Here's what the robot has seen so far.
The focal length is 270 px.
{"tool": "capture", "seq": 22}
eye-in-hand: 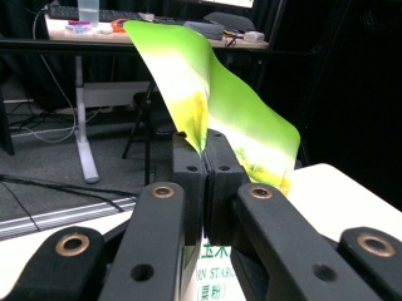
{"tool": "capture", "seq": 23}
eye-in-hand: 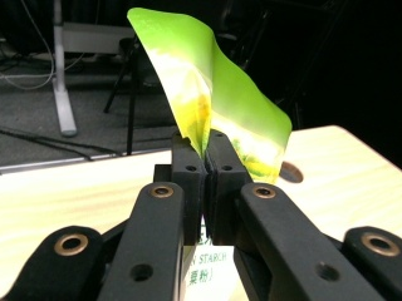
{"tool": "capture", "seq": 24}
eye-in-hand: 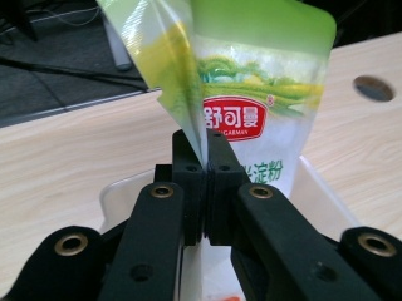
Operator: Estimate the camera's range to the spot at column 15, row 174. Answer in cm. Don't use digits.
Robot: Twenty-five centimetres.
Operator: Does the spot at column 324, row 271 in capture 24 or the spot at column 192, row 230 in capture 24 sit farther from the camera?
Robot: The spot at column 192, row 230 in capture 24.
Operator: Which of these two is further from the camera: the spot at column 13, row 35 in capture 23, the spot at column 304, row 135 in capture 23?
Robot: The spot at column 13, row 35 in capture 23.
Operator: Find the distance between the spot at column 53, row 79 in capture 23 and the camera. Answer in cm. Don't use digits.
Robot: One hundred forty-seven centimetres.
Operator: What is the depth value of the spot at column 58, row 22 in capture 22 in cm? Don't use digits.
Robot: One hundred four centimetres.
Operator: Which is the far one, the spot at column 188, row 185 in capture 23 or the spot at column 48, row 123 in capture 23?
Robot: The spot at column 48, row 123 in capture 23.
